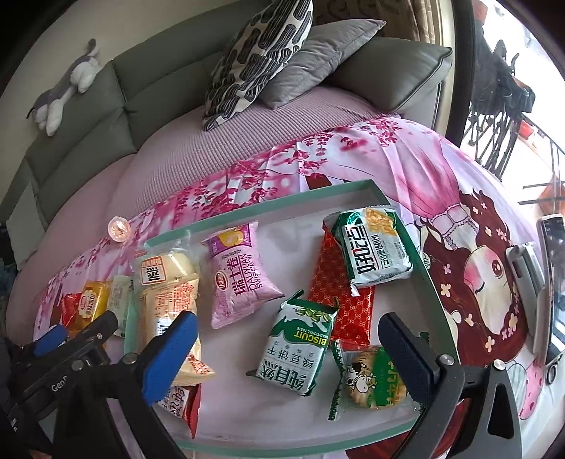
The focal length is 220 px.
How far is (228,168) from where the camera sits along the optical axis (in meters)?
0.349

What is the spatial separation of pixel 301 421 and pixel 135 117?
1061 mm

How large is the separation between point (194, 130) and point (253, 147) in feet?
0.713

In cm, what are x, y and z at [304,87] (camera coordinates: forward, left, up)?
(40.2, -4.2, 37.7)

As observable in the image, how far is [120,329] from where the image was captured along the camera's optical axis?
19.5 cm

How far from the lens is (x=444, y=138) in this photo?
28.3 centimetres

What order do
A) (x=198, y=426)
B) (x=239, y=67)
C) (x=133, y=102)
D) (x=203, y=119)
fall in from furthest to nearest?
(x=133, y=102) → (x=203, y=119) → (x=239, y=67) → (x=198, y=426)

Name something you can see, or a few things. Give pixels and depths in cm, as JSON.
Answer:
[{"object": "teal tray", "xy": [357, 183], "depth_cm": 22.0}, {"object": "green biscuit pack", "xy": [296, 345], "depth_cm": 13.9}]

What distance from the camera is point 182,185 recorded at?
0.360m

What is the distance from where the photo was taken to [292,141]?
347 millimetres

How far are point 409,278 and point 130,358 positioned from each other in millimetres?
203

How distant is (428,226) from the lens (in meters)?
0.201

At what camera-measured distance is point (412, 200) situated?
225 mm

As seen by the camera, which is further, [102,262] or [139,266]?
[102,262]

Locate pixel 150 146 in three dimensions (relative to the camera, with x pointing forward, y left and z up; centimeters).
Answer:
(54.6, 44.0, 33.3)

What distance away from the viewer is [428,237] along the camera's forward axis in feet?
0.639

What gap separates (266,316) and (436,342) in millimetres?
148

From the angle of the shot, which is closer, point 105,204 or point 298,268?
point 298,268
